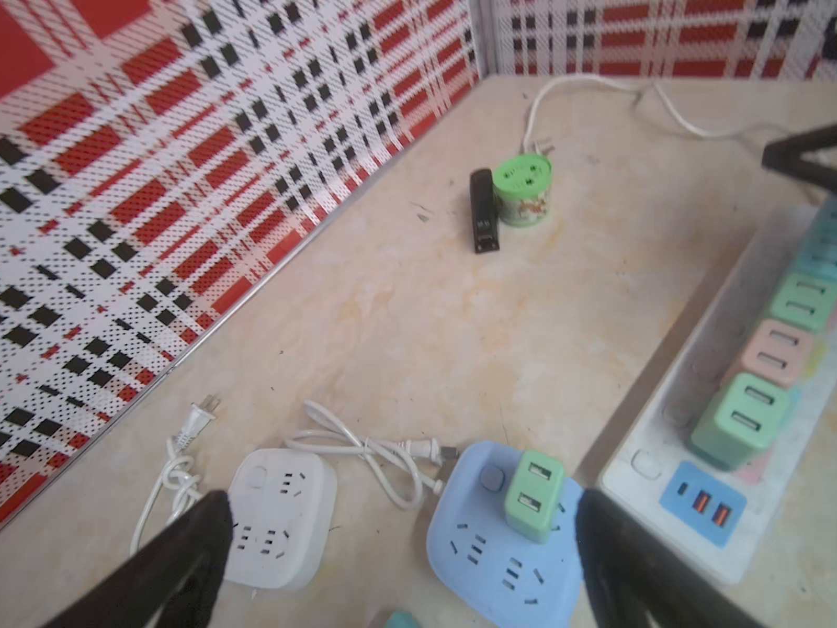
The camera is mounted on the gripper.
With the camera turning leftward, would whatever is at the centre of the current view leave the shot earlier or later than the white power strip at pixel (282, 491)?
earlier

If this photo were printed on clear film and viewed from the front, would the white power strip be on the left or right of the teal block at pixel (735, 433)?
left

If you swept your gaze across the photo from one side edge to the other, which edge, left or right, should you start from to reach the blue socket block at pixel (700, 500) as late as possible?
left

If you number the objects in this photo along a horizontal line so that the blue socket block at pixel (700, 500) gets a smaller number than the green plug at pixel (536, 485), do you start counting from the left or right?
right

If a background remover erased everything farther away than the nearer of the white power strip and the teal block at pixel (735, 433), would the white power strip be erased?
yes

Which way does the teal block at pixel (735, 433) slide in the picture if it's pulled toward the green plug, right or left?
left

